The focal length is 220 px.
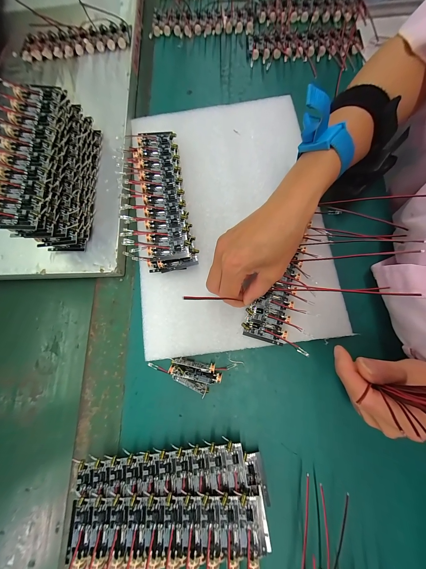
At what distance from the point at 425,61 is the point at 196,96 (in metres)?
0.259

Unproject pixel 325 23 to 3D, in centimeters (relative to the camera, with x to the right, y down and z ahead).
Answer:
(17.0, -39.4, 32.6)

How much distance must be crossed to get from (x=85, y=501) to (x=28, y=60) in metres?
0.559

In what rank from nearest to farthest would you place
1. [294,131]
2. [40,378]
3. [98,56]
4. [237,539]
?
[237,539]
[40,378]
[294,131]
[98,56]

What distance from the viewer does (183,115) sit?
29.2 centimetres

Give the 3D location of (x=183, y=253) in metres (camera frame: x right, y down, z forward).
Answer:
(-0.032, -0.033, 0.231)

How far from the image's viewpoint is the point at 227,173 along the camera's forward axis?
0.270 meters

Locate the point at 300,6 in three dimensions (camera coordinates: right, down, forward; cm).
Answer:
(13.5, -42.7, 33.2)

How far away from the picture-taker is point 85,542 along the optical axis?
181 mm

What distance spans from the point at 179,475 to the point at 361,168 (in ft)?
1.117

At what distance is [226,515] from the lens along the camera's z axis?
7.02 inches

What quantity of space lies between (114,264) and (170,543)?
0.255m

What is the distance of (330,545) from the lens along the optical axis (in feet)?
0.610

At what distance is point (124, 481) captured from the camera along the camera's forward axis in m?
0.199

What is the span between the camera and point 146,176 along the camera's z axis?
250mm

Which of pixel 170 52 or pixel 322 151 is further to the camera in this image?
pixel 170 52

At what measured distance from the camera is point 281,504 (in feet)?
0.677

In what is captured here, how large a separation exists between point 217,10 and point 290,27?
116mm

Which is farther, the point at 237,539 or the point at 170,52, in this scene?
the point at 170,52

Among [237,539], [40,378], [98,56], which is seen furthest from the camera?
[98,56]

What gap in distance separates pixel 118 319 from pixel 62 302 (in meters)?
0.084

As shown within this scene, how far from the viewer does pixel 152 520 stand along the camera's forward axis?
7.21 inches

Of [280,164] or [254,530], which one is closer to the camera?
[254,530]
